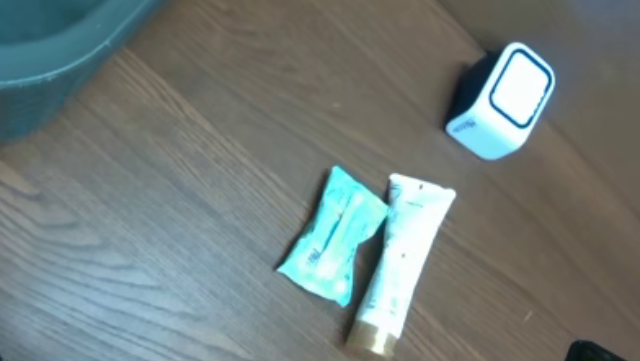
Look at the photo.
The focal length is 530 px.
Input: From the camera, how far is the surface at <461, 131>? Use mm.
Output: Somewhere near 683 mm.
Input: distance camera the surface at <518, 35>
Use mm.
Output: Roughly 734 mm.
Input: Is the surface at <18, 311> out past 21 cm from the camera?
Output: Yes.
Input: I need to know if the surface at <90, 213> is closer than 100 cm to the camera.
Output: Yes.
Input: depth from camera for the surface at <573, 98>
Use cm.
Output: The camera is 76.9 cm from the surface at <573, 98>.
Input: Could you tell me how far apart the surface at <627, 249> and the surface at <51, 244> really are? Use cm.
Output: About 81.1 cm apart.
